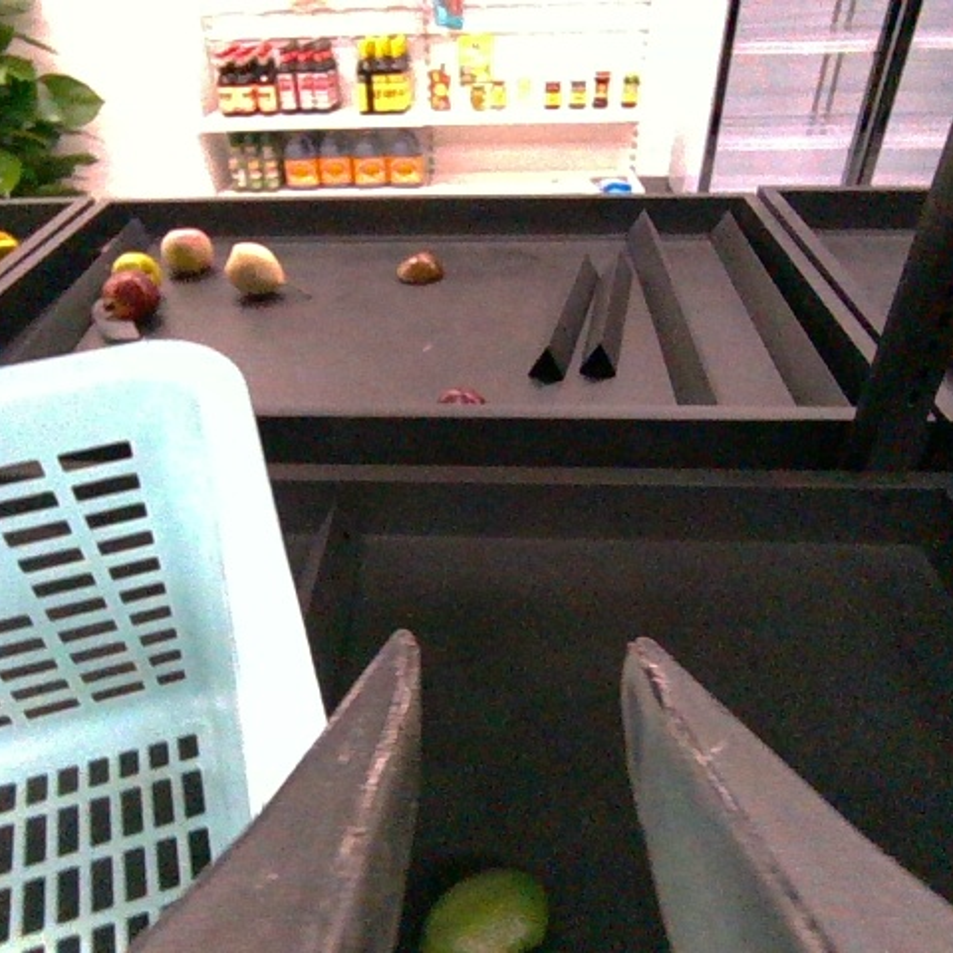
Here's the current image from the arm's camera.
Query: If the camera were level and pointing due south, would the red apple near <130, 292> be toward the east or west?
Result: East.
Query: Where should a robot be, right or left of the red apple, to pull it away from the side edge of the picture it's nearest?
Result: Right.
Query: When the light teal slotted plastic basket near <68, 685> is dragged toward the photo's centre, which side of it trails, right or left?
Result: Left.
